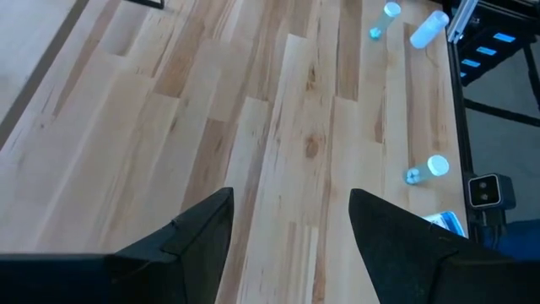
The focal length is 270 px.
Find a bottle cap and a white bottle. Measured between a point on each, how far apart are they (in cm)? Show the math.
Bottle cap: pixel (437, 163), depth ≈ 35.4 cm
White bottle: pixel (437, 20), depth ≈ 46.8 cm
Difference in the image plane ≈ 25.3 cm
Depth difference = 46.8 - 35.4 = 11.4 cm
Distance = √(difference in the image plane² + depth difference²) = √(25.3² + 11.4²) = 27.7 cm
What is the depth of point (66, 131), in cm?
33.8
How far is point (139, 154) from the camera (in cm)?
34.6
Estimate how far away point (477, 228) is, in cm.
39.9
